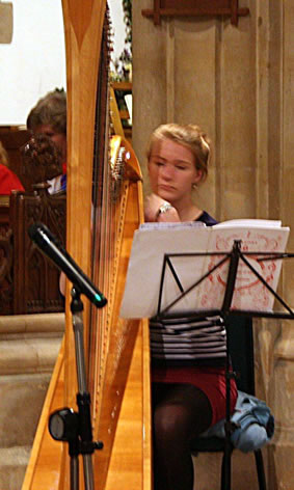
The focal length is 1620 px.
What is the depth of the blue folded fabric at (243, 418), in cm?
589.5
